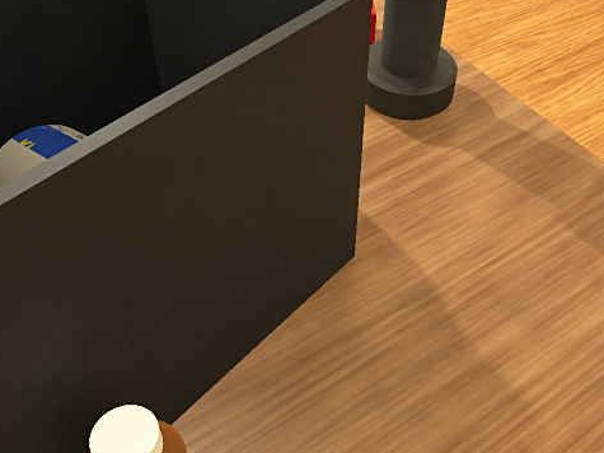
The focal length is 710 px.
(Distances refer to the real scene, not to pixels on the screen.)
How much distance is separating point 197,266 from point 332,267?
152 millimetres

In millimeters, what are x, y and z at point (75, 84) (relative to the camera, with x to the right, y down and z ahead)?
(-154, -98, 506)

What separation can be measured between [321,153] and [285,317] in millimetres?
131

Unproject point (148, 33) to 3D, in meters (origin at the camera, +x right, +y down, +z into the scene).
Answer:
(-0.111, -0.140, 0.529)

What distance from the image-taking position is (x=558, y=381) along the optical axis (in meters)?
0.46

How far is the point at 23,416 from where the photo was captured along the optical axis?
0.33m

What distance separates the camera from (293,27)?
1.113ft

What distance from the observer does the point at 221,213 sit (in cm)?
36.8

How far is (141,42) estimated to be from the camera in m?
0.53

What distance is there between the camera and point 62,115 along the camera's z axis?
512 millimetres

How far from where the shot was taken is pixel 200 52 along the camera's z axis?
0.50m

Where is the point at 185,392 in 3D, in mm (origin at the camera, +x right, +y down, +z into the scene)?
(-68, 98, 436)

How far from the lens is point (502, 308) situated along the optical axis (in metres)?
0.50

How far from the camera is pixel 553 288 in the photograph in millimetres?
507
